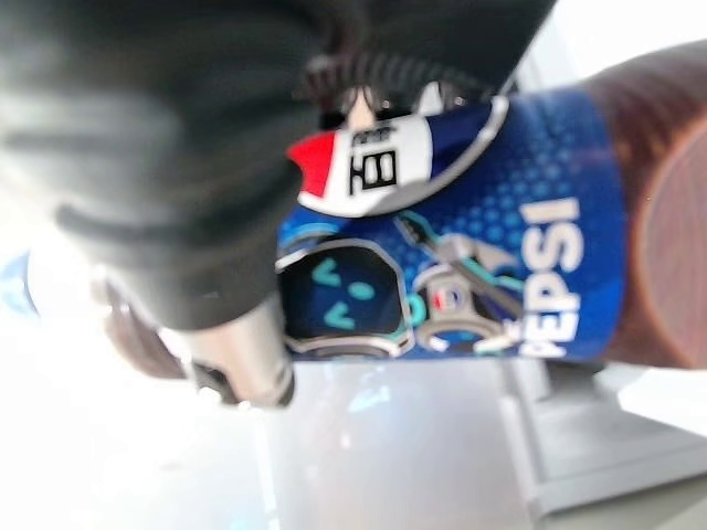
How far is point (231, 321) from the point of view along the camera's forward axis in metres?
0.07

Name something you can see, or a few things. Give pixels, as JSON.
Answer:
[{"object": "blue label", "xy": [464, 266]}]

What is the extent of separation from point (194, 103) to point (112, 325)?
0.07 m

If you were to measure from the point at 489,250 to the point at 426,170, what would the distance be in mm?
23

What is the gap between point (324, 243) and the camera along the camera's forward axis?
0.275ft

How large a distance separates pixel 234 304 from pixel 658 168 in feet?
0.29

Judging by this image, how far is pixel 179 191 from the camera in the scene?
51 mm

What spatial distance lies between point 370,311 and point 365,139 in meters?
0.04

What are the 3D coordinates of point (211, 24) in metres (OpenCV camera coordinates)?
(-0.015, -0.031, 0.042)

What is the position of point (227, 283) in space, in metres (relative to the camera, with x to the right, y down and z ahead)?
(-0.021, 0.001, 0.065)

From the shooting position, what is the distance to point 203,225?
0.06 meters

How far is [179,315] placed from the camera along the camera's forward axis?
0.224ft

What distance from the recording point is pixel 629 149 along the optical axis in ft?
0.23

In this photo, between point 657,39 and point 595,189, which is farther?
point 657,39

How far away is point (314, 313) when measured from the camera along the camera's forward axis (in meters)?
0.09

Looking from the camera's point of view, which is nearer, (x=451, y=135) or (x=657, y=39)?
(x=451, y=135)

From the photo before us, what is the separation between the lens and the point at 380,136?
0.08 m

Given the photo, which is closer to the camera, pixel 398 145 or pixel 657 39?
pixel 398 145
